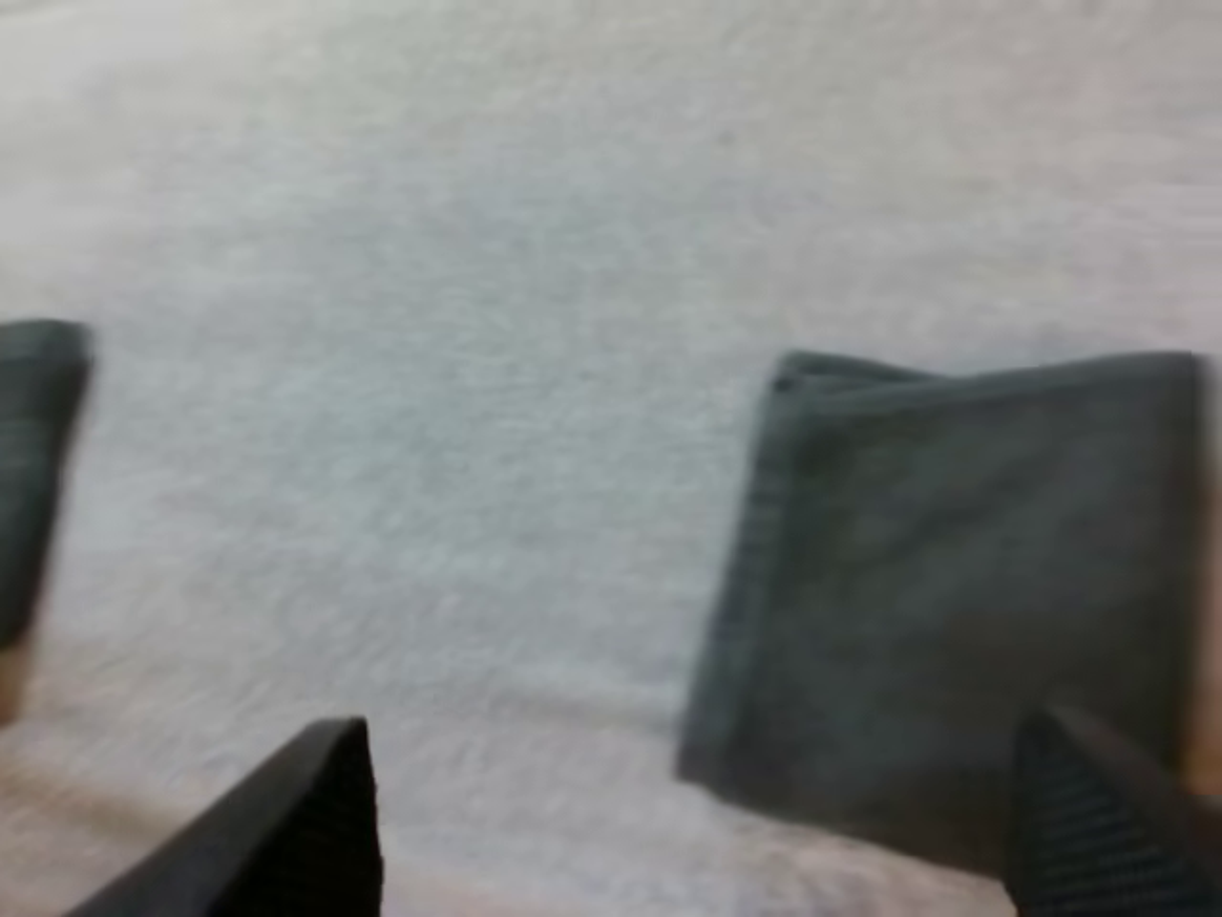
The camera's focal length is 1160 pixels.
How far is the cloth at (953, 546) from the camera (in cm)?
34.0
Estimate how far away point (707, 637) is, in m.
0.363
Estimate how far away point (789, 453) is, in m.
0.369
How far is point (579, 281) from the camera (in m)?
0.421
